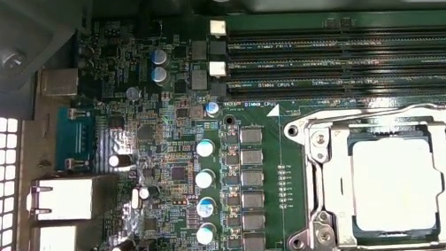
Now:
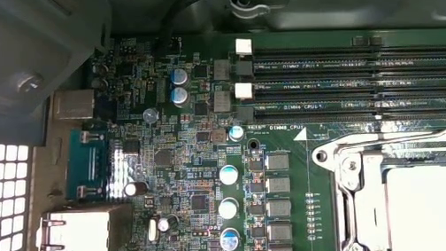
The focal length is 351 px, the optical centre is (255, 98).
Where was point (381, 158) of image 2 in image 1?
[348, 132]
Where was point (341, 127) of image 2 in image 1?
[311, 103]
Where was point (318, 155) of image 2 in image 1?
[289, 130]
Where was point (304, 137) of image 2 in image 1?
[277, 113]
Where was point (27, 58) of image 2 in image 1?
[10, 37]
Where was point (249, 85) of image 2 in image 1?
[223, 64]
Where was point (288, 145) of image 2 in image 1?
[262, 120]
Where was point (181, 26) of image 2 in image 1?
[161, 9]
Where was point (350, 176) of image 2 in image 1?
[319, 148]
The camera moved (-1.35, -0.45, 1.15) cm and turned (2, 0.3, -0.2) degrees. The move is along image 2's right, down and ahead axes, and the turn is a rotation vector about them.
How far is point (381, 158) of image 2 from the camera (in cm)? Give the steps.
In image 1: (348, 132)
Lens distortion: small
With the camera's turn undone = (348, 132) rotated by (-2, -0.3, 0.2) degrees = (346, 145)
Disparity in x = 346 - 381 = -35 px
Pixels from centre = 346 - 255 = 91 px
Depth = (focal length * move right - pixels from centre * move ahead) / disparity = (351 * (-1.35) - 91 * 1.15) / (-35) = (-473.85 - 104.65) / (-35) = -578.5 / (-35) = 16.5 cm
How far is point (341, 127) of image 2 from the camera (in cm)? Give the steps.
In image 1: (311, 103)
Lens distortion: small
With the camera's turn undone = (311, 103) rotated by (-2, -0.3, 0.2) degrees = (309, 115)
Disparity in x = 309 - 341 = -32 px
Pixels from centre = 309 - 255 = 54 px
Depth = (focal length * move right - pixels from centre * move ahead) / disparity = (351 * (-1.35) - 54 * 1.15) / (-32) = (-473.85 - 62.1) / (-32) = -535.95 / (-32) = 16.7 cm
